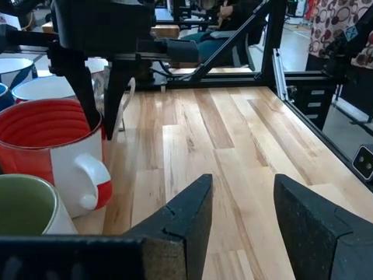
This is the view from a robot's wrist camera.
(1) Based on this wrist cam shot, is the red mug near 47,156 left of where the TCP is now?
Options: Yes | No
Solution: Yes
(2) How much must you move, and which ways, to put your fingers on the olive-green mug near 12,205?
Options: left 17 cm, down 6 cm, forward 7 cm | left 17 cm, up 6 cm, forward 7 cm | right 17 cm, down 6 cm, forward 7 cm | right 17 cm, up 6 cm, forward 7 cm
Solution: left 17 cm, down 6 cm, forward 7 cm
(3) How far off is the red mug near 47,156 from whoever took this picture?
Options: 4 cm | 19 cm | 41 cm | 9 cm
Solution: 19 cm
